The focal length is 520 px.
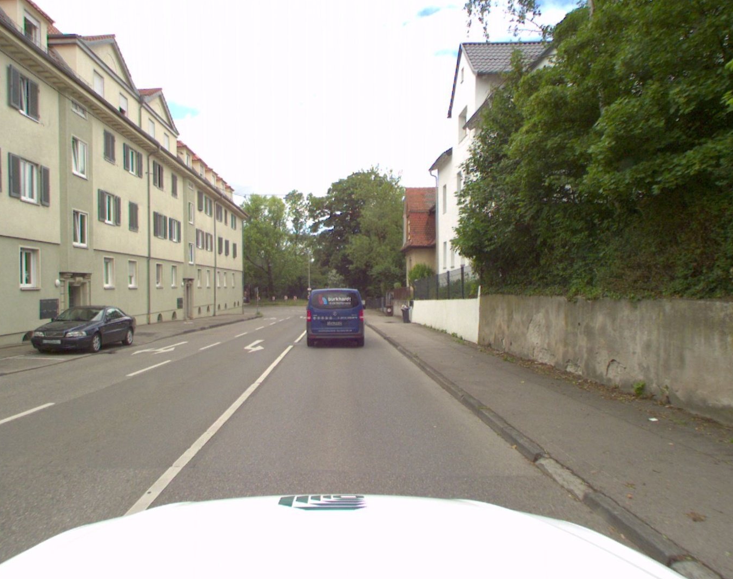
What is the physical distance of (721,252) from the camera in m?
6.59

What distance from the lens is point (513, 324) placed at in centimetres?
1350

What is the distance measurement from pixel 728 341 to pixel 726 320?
23 centimetres

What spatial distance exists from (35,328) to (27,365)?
5988mm

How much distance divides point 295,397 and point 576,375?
5139 millimetres

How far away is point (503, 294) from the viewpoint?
1417cm

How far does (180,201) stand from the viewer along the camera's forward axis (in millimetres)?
34364

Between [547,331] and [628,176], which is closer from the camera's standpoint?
[628,176]

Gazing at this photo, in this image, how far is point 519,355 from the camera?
12945mm

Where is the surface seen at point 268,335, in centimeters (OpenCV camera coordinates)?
(-437, 198, 2249)

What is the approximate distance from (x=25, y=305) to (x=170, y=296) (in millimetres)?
15529

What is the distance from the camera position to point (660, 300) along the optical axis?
7.56 meters

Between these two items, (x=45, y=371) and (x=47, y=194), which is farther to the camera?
(x=47, y=194)

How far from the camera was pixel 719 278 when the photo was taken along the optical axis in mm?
6798

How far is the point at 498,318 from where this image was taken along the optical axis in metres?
14.7

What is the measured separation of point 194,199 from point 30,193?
20.0 m

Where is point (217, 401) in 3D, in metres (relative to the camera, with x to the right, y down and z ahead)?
(-2.33, 1.70, 7.84)

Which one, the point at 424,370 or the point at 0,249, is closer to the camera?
the point at 424,370

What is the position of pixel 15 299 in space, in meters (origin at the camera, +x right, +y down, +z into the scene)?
(-11.61, 0.32, 16.19)

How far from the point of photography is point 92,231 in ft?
70.0

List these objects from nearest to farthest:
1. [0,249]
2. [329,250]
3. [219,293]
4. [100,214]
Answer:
[0,249]
[100,214]
[219,293]
[329,250]

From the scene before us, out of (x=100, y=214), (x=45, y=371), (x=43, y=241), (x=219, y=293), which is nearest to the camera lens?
(x=45, y=371)

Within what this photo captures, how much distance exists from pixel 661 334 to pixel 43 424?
8260 mm
